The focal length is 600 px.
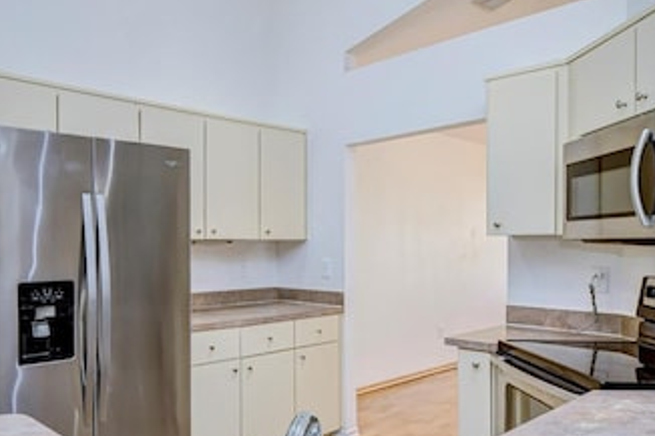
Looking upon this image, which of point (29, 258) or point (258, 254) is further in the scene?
point (258, 254)

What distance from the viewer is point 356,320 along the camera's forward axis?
417cm

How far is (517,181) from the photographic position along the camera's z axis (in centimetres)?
304

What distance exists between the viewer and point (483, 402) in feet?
9.33

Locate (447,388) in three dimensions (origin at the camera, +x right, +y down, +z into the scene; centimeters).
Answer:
(100, 150, 547)

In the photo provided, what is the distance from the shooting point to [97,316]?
2362mm

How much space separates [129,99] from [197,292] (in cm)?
135

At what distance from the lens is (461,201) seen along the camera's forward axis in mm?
6474

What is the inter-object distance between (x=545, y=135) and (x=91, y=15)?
249 cm

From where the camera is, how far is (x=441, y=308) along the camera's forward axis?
615 centimetres

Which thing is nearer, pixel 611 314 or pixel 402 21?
pixel 611 314

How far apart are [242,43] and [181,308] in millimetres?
2256

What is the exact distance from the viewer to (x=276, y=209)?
158 inches

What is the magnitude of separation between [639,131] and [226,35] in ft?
9.12

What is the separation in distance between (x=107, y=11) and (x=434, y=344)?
4278 mm

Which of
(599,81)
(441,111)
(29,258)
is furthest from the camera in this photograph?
(441,111)

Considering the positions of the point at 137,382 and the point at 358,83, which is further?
the point at 358,83

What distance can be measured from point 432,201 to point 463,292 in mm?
1078

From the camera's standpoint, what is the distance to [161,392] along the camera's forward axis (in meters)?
2.64

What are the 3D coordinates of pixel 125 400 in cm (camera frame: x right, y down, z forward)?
(-88, 79, 247)

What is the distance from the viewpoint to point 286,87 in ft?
14.6

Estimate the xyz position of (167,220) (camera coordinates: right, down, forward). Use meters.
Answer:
(-0.75, 0.01, 2.70)

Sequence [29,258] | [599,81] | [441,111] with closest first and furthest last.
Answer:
1. [29,258]
2. [599,81]
3. [441,111]
